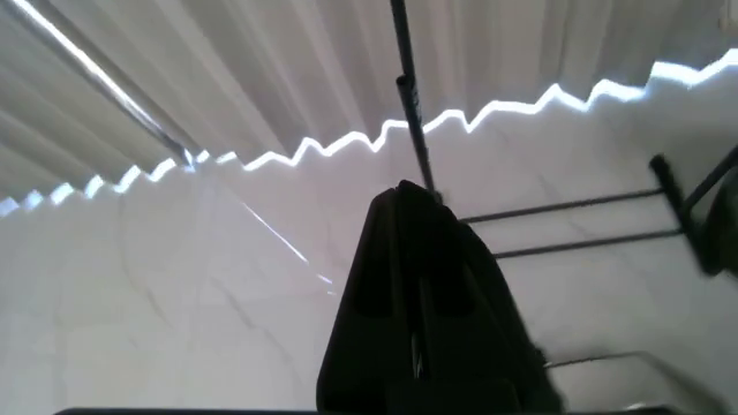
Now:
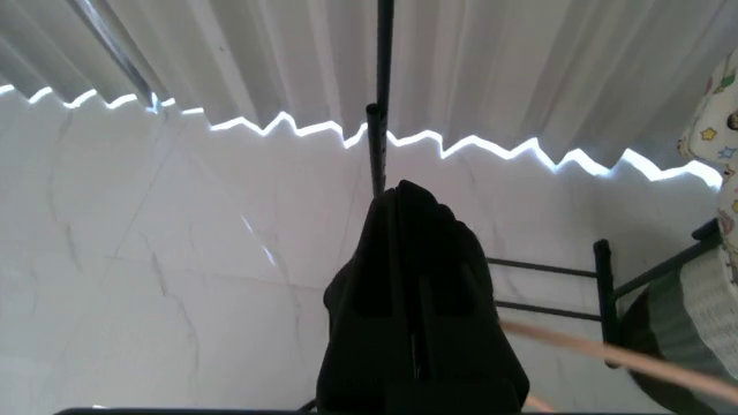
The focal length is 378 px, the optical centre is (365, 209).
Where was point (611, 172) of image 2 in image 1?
[646, 90]
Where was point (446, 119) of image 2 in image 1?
[462, 94]
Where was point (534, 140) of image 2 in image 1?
[555, 86]
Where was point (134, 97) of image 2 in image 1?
[171, 161]
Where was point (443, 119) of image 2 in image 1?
[459, 95]
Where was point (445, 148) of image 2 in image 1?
[469, 121]
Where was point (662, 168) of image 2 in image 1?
[699, 69]
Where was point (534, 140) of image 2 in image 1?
[555, 86]
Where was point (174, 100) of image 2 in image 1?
[207, 152]
